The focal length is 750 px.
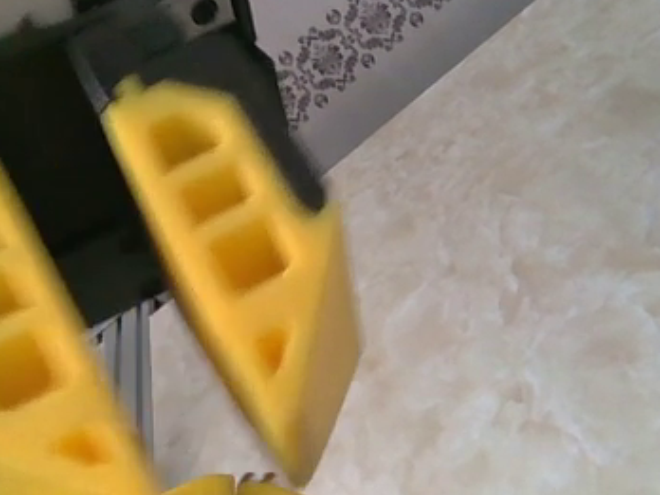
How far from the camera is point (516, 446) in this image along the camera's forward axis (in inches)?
15.41

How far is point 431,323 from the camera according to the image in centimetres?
49.3

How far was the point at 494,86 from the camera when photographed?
0.646 metres

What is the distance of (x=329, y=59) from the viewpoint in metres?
0.735

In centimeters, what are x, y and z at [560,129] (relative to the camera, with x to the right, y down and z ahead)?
(16.1, -8.3, 54.7)

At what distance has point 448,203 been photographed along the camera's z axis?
57.1 cm

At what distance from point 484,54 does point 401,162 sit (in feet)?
0.438

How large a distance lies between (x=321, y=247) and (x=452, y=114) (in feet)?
1.865

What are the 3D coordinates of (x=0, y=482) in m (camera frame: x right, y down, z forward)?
(-0.044, 0.032, 0.096)

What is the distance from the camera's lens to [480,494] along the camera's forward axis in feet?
1.264

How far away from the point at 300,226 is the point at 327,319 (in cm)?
1.4

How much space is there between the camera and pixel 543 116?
571 mm

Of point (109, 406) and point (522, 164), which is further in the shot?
point (522, 164)

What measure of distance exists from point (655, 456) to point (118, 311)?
27.2 cm

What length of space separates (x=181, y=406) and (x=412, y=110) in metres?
0.340

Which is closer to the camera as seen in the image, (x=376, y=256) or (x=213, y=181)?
(x=213, y=181)

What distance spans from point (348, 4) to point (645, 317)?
0.438 metres

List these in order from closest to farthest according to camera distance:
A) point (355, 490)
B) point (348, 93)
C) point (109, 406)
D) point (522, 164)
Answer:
point (109, 406), point (355, 490), point (522, 164), point (348, 93)

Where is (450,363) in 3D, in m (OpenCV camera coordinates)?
(0.071, 0.069, 0.459)

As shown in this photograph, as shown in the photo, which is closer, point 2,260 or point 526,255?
point 2,260

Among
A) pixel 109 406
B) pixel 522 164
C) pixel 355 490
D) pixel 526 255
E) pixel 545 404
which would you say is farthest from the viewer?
pixel 522 164

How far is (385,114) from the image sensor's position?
77.4cm

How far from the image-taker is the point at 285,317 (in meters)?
0.104
